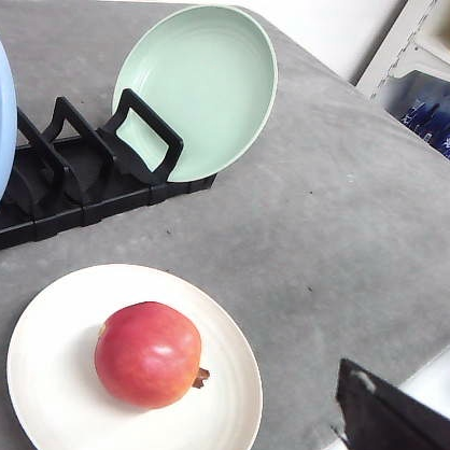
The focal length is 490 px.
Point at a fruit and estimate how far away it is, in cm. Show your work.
Pixel: (146, 353)
Endpoints: (97, 372), (201, 338)
Apparent span = sqrt((201 - 97)^2 + (372 - 338)^2) = 109 px
True span ≈ 8.3 cm
Depth = focal length * true span / apparent span = 490 * 8.3 / 109 = 37.3 cm
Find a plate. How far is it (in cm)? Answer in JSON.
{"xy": [53, 432], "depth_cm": 34.9}
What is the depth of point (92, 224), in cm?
50.8
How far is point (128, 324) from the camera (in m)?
0.35
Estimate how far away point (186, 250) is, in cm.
52.6
